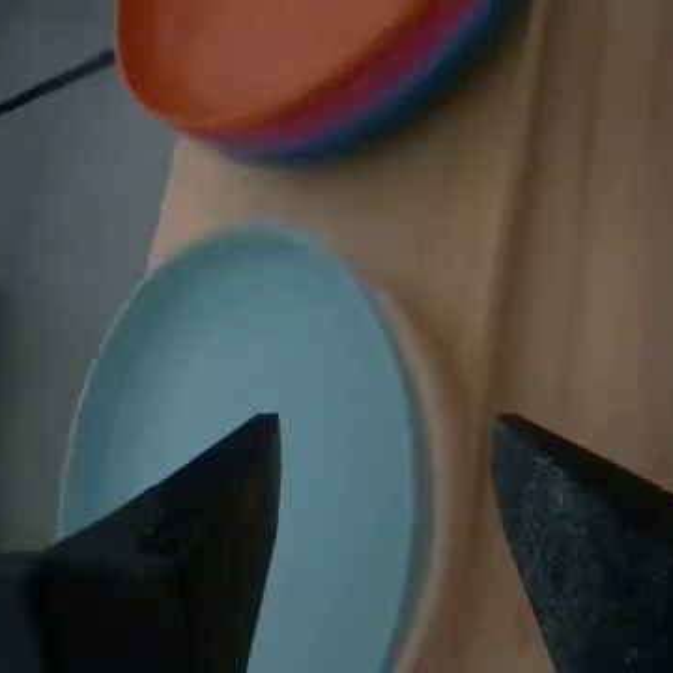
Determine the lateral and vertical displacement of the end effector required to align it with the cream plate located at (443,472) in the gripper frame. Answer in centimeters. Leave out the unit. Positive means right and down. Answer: 2.0, 4.2
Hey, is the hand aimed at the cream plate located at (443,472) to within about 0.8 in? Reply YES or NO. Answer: NO.
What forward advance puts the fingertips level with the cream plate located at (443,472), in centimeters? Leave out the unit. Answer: 5.9
